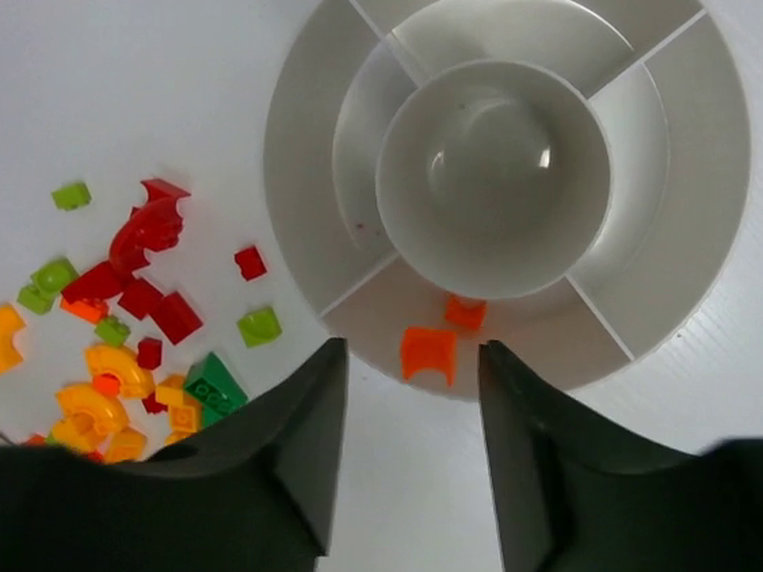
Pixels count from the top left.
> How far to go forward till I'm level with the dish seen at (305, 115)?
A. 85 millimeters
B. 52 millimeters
A. 85 millimeters
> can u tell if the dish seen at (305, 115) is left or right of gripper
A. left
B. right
A. left
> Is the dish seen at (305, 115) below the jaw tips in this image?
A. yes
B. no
B. no
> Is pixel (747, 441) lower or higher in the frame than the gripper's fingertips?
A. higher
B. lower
B. lower
